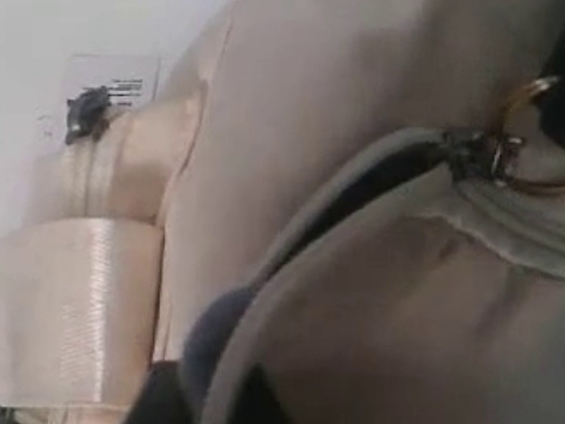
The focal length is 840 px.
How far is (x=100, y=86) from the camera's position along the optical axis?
0.474m

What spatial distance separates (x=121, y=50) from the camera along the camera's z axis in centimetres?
48.8

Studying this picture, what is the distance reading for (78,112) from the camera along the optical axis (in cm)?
45.7

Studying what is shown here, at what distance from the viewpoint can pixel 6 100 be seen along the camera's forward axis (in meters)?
0.477

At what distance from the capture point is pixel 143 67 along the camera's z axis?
1.567 ft

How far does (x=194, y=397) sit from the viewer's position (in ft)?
0.338

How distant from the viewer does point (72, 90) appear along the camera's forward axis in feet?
1.558
